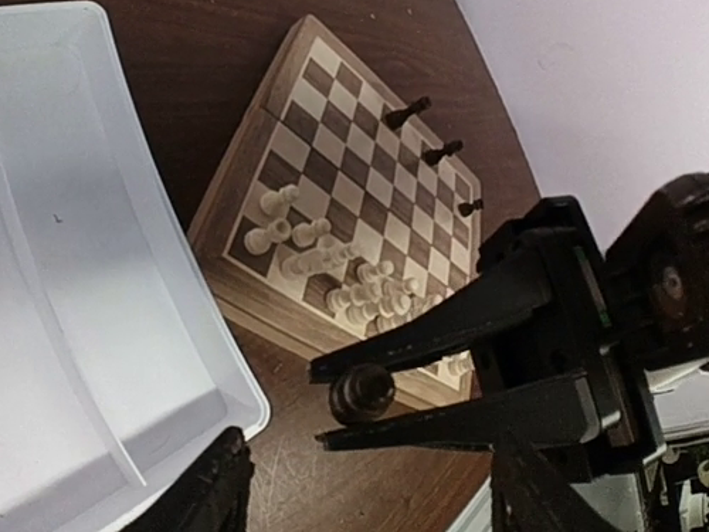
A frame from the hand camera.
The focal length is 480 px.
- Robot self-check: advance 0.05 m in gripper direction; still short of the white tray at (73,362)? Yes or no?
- Yes
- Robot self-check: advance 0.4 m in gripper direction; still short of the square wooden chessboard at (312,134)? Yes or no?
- No
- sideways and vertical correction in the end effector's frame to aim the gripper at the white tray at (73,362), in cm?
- Left 15.4 cm, then down 7.2 cm
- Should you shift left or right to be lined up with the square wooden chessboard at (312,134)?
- Left
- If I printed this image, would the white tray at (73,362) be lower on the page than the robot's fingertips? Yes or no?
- No
